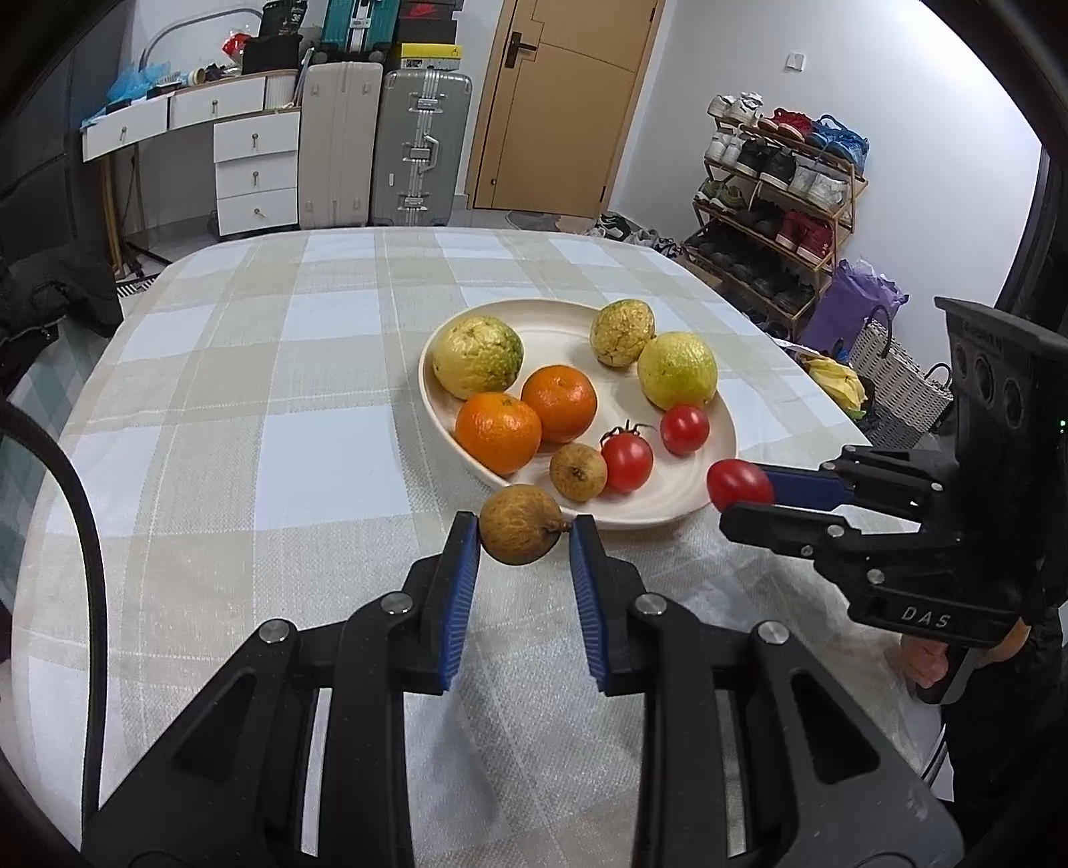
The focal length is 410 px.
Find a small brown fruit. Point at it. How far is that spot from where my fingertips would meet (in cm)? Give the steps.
Where the fingertips would meet: pixel (522, 525), depth ≈ 13.1 cm
Small brown fruit: pixel (576, 468), depth ≈ 18.4 cm
Ahead = object depth − fingertip depth = 18.4 − 13.1 = 5.3 cm
Right of the fingertips ≈ 2.4 cm
Down from the fingertips ≈ -1.2 cm
Straight-line distance = √(ahead² + right² + down²) = √(5.3² + 2.4² + (-1.2)²) = 5.9 cm
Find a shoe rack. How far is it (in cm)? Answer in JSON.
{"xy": [843, 221], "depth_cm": 102.6}
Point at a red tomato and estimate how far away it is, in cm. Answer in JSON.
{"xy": [684, 426], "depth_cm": 22.6}
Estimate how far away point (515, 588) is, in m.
0.16
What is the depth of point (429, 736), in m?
0.11
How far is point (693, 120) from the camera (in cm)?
157.3
